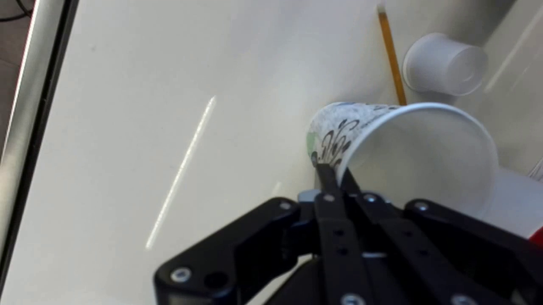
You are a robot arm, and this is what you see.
(1) How long is it, the small white container?
a. 3.8 cm
b. 6.0 cm
Solution: b
(2) Please tell me the depth of the small white container as seen from the camera.
a. 200.8 cm
b. 96.6 cm
c. 46.5 cm
d. 22.3 cm
Solution: d
(3) Which is at less depth: the thin wooden stick or the cup?
a. the cup
b. the thin wooden stick
Solution: a
